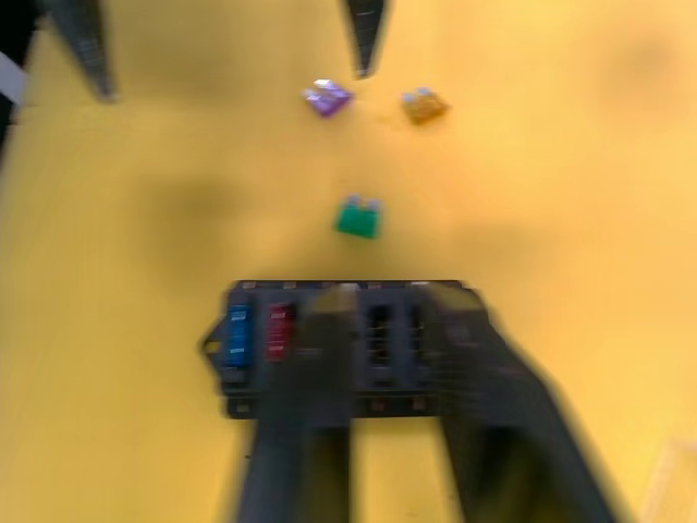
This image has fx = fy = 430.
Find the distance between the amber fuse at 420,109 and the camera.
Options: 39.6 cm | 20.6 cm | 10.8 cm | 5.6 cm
20.6 cm
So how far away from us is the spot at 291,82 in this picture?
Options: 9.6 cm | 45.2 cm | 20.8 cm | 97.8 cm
20.8 cm
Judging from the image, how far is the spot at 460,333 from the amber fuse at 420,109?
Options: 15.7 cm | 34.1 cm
15.7 cm
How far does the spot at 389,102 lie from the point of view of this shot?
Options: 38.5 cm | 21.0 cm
21.0 cm
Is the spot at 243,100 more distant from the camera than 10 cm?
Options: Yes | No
Yes
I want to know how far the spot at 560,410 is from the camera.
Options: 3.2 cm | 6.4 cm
6.4 cm
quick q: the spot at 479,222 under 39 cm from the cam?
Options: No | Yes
Yes
